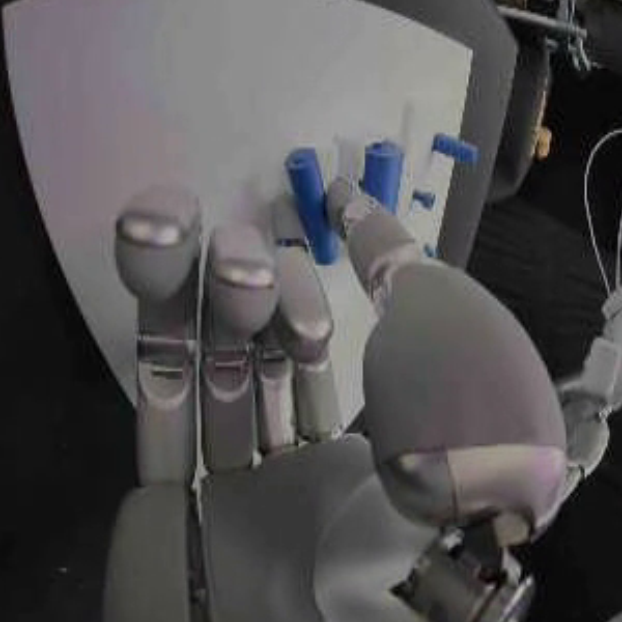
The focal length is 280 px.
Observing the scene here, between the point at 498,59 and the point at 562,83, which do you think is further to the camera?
the point at 562,83

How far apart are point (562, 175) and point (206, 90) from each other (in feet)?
11.034

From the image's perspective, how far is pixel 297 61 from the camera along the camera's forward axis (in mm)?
106

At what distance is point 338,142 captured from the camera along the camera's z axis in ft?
0.476

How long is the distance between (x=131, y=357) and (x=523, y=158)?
1628mm

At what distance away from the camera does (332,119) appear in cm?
13.6

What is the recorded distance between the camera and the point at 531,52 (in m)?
0.783

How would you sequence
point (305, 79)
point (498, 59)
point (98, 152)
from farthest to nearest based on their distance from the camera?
point (498, 59)
point (305, 79)
point (98, 152)

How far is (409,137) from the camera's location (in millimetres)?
192

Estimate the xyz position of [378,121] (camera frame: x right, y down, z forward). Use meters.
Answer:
(0.043, -0.099, 0.160)

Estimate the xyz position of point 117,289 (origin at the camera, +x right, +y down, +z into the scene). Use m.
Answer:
(-0.077, -0.005, 0.096)

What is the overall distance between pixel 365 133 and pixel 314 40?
6.3cm

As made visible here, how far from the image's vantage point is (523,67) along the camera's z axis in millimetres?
832

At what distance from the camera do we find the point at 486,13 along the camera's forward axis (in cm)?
22.0

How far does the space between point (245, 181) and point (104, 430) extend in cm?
12.3

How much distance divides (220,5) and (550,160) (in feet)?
10.967

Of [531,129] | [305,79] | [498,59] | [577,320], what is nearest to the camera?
[305,79]

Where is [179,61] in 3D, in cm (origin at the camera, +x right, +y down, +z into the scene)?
(-4.8, -6.8, 7.6)

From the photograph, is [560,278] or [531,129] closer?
[531,129]

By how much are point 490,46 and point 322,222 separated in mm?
379

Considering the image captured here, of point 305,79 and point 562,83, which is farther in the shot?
point 562,83

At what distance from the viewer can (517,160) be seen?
1.072 m

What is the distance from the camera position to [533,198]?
7.540 ft
